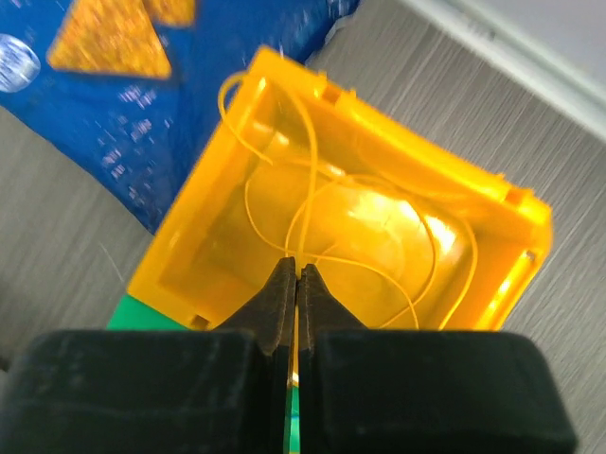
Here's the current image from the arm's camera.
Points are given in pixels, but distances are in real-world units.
Prompt: Distance from point x=190, y=185 to point x=184, y=56?
Response: 9.6 cm

Prompt: What's the range from the camera to point x=190, y=185?
Response: 15.4 cm

Prompt: Which is nearest the camera out of point x=344, y=105 and point x=279, y=288?
Response: Point x=279, y=288

Prompt: In this picture, how far from the camera is point x=372, y=220?
Response: 22.9 cm

Prompt: How far are point x=372, y=220 and point x=122, y=228 from each other?
Response: 15.8 cm

Prompt: I'd like the distance from the camera to point x=184, y=56.
Response: 20.6 cm

Prompt: What's the extra depth of point x=122, y=228 beyond point x=246, y=137?
Response: 6.8 cm

